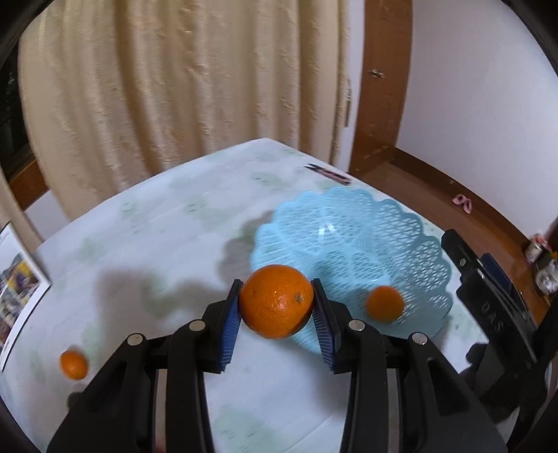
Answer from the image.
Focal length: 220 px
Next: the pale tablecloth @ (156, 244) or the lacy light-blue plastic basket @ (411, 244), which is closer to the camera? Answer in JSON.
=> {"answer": "lacy light-blue plastic basket"}
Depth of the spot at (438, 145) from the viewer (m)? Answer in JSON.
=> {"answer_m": 1.609}
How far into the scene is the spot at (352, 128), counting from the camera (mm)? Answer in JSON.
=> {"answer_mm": 1287}
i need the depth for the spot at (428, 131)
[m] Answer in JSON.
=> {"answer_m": 1.629}
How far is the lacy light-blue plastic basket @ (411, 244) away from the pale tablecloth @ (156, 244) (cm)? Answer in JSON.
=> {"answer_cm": 34.9}
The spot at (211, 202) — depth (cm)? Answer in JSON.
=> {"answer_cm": 34.3}
